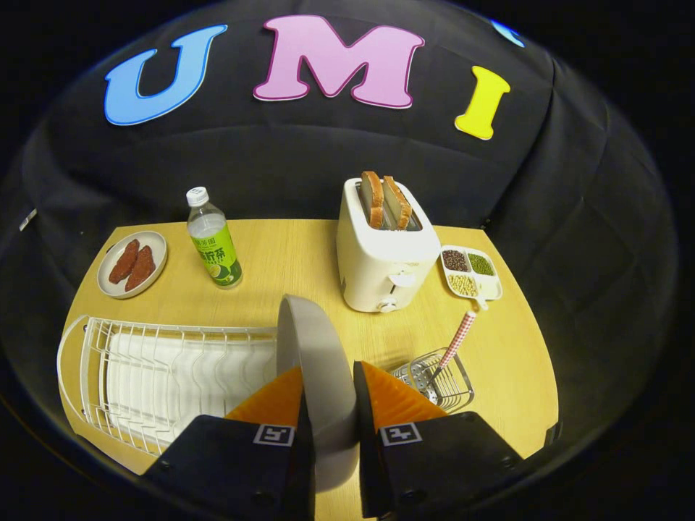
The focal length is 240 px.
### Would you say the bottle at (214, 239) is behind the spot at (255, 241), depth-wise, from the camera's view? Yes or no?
no

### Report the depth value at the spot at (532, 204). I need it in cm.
around 66.9cm

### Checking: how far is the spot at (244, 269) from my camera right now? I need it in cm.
around 42.4cm

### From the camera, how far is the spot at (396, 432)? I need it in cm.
around 6.0cm

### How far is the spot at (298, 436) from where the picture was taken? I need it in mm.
around 60mm

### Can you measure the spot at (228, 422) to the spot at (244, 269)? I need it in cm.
around 40.0cm

